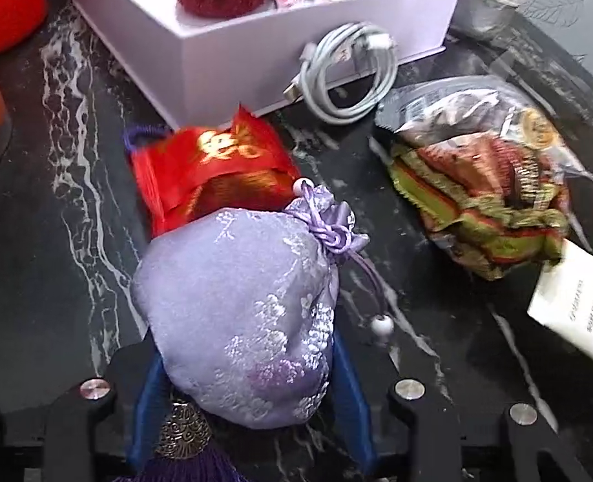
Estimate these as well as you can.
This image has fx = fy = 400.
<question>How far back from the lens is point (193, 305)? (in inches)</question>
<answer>3.8 inches.</answer>
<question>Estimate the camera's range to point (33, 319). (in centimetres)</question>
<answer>12.5 centimetres.</answer>
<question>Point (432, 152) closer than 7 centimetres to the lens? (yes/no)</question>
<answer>No.</answer>
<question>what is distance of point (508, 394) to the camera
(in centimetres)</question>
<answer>13.9 centimetres.</answer>
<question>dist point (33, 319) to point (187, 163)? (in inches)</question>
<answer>3.4 inches.</answer>
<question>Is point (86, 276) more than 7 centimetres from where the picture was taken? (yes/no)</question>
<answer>Yes.</answer>
